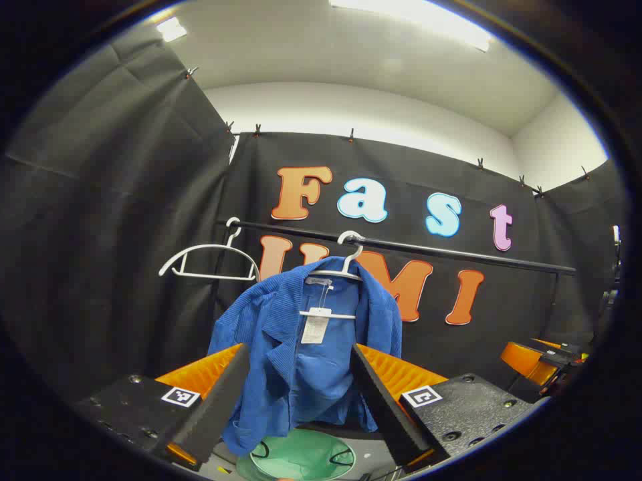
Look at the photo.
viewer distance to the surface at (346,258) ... 417 millimetres
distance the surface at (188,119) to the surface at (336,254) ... 964 millimetres
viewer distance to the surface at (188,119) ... 672 millimetres
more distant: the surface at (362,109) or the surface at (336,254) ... the surface at (362,109)
